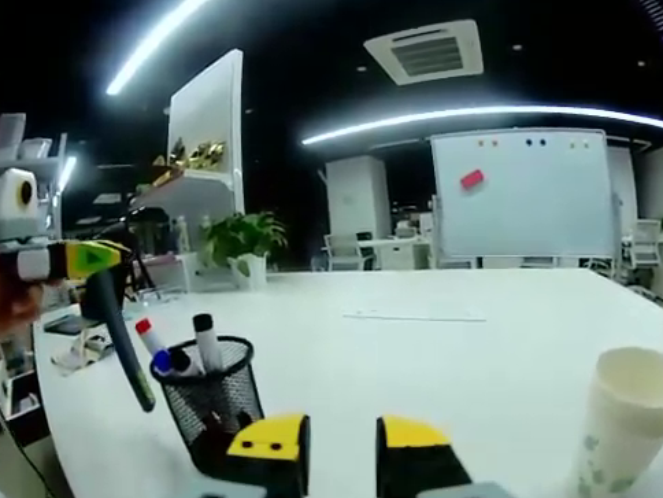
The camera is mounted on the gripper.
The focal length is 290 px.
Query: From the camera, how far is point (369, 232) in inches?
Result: About 239.5 inches
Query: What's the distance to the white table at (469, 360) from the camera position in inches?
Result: About 13.1 inches
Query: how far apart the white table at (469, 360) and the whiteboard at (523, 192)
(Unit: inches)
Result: About 42.0 inches
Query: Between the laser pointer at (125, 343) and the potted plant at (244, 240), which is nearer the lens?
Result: The laser pointer
